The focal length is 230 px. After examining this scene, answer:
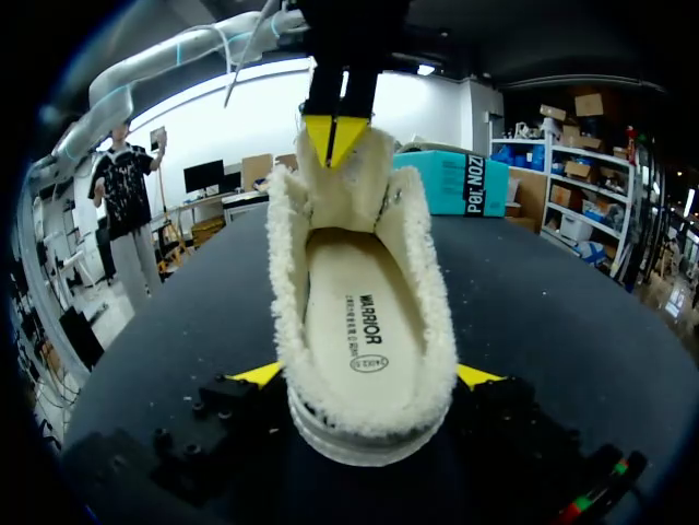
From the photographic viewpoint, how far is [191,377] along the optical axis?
0.108 m

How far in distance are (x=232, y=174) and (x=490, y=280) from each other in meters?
3.329

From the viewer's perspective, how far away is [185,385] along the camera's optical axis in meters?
0.101

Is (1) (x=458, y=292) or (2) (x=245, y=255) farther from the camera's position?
(2) (x=245, y=255)

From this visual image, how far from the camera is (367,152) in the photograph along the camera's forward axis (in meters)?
0.142

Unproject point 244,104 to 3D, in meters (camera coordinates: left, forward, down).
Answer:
(1.676, 2.158, -2.431)

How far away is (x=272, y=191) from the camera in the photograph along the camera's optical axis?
115 mm

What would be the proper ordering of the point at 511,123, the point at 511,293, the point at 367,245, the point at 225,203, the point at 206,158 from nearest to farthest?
the point at 367,245
the point at 511,293
the point at 225,203
the point at 206,158
the point at 511,123

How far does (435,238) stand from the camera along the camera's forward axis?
33.6 centimetres

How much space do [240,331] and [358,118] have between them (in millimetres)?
171

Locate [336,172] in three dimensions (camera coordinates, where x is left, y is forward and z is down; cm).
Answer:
(2.0, 15.1, -7.7)

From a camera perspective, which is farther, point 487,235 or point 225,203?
point 225,203

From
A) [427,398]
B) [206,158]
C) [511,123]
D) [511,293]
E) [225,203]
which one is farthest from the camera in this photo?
[511,123]

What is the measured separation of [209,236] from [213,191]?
652mm

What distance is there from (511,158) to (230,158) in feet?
12.895

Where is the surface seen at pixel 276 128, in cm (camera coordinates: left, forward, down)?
(118.7, 244.9, -204.0)

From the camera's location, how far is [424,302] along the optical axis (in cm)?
9.7

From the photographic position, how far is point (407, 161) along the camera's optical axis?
22.42 inches

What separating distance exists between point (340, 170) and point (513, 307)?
0.599 ft

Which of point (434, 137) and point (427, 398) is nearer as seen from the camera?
point (427, 398)

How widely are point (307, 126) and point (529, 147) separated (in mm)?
3527

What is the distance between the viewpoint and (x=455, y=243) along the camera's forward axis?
1.044 feet

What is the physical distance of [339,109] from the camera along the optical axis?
120 millimetres
